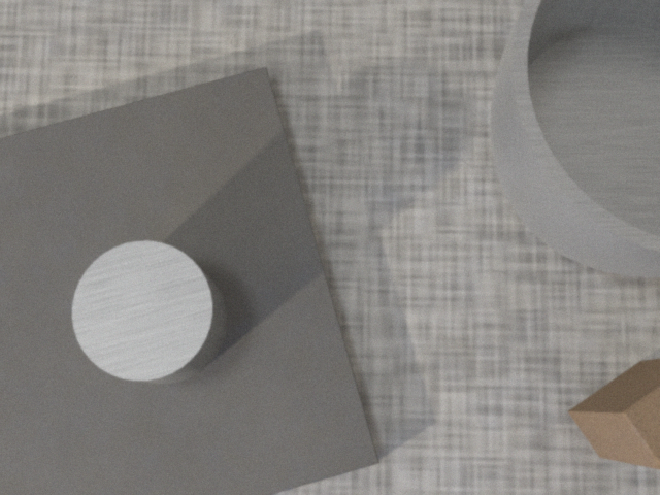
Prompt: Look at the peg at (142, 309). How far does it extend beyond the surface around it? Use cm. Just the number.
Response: 4

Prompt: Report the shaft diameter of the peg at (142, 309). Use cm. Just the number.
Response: 5

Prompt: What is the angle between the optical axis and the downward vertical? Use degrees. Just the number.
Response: 10

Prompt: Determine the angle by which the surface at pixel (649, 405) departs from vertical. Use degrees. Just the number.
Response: 89

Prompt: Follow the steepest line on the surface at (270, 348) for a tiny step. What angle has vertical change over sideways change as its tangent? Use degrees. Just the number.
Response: 0

